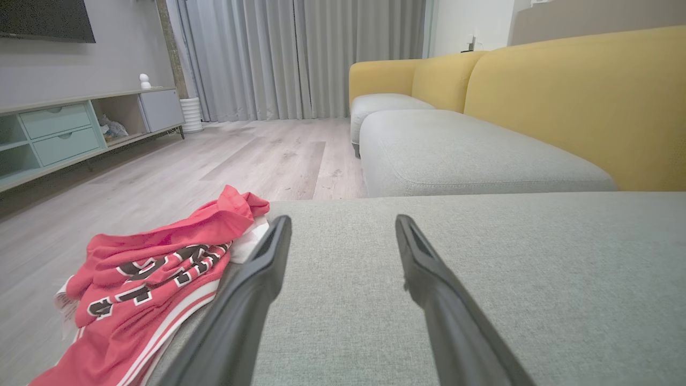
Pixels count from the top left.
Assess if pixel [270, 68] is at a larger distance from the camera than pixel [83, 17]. yep
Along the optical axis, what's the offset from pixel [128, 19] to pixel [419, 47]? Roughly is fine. Something like 1.0 meters.
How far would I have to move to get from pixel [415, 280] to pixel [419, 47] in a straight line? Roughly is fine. 3.9 meters or so.
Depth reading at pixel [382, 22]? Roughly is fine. Estimated at 3.2 meters.
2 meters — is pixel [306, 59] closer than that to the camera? nope
